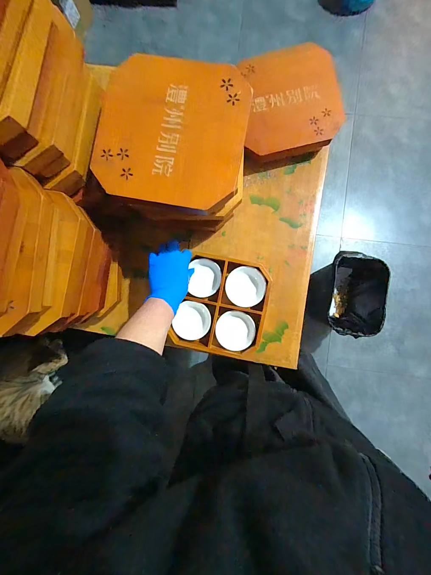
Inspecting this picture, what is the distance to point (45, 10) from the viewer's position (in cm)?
30.8

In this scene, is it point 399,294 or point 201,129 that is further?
point 399,294

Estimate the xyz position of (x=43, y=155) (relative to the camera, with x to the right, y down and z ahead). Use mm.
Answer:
(-236, -181, 357)

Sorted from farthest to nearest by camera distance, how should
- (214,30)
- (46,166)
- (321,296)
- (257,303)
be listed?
1. (214,30)
2. (321,296)
3. (257,303)
4. (46,166)

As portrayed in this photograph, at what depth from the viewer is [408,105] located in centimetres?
132.9

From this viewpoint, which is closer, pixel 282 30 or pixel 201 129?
pixel 201 129

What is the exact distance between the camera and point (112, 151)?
39.9 centimetres

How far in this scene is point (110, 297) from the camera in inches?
22.53

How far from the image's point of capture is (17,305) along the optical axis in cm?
35.0

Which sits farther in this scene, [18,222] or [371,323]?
[371,323]

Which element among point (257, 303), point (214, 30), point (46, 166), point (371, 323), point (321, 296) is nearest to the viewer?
point (46, 166)

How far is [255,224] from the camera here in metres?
0.623

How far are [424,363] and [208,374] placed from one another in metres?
1.035

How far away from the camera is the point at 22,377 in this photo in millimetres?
788

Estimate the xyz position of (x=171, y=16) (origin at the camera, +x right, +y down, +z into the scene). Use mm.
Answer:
(-229, -1394, 1344)

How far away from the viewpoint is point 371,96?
136.3 cm

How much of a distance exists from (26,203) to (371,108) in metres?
1.701

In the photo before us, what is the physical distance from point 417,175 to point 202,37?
1.339 meters

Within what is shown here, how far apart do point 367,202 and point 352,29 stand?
3.006 feet

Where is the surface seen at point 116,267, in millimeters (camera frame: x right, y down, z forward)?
(-219, -43, 573)

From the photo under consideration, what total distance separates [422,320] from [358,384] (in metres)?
0.428

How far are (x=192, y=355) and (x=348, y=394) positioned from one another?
30.64 inches

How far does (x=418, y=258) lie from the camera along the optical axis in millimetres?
1249
